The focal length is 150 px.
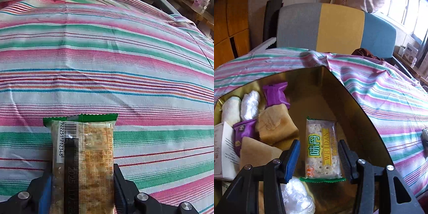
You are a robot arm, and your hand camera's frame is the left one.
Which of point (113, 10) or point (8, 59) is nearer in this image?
point (8, 59)

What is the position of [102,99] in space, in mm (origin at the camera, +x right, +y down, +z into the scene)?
(-5, -8, 160)

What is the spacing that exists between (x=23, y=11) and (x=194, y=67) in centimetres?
33.7

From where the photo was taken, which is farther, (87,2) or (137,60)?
(87,2)

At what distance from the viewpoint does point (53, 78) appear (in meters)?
0.157

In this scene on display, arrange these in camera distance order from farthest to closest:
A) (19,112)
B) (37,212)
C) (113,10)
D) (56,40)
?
(113,10)
(56,40)
(19,112)
(37,212)

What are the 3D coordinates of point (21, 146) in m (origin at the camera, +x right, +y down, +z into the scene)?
(-0.072, 0.032, 0.112)

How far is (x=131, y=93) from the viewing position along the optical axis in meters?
0.175

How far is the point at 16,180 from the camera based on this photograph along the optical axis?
0.315 feet

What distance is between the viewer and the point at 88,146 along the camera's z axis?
4.12 inches

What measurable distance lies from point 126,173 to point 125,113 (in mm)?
60

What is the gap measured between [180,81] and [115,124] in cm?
14.0

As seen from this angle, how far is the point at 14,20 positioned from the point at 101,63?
178 mm

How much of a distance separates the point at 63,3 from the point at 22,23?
0.109m

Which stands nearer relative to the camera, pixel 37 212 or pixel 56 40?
pixel 37 212

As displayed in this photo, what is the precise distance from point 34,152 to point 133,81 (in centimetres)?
13.8

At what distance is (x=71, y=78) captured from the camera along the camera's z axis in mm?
163

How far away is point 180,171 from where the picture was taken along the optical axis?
0.461ft

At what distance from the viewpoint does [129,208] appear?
0.068 metres

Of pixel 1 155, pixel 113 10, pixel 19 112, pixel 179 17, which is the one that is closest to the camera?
pixel 1 155

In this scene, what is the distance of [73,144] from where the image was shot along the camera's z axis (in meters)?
0.103

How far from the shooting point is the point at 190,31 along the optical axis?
1.365 feet

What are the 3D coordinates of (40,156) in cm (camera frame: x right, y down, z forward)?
(-5.4, 4.0, 11.3)
